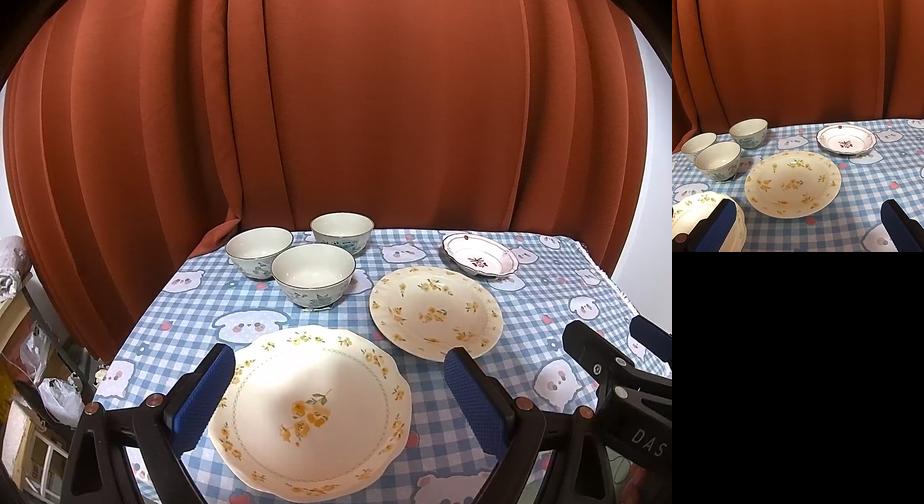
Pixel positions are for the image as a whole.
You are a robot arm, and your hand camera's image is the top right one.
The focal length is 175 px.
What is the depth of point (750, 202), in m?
0.31
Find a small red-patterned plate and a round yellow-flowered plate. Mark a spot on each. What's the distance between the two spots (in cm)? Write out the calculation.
Small red-patterned plate: pixel (846, 138), depth ≈ 54.5 cm
Round yellow-flowered plate: pixel (792, 183), depth ≈ 39.0 cm
Difference across the image ≈ 19.4 cm
Depth difference = 54.5 - 39.0 = 15.5 cm
Distance = √(difference across the image² + depth difference²) = √(19.4² + 15.5²) = 24.8 cm
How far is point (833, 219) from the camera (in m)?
0.31
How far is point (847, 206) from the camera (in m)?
0.34
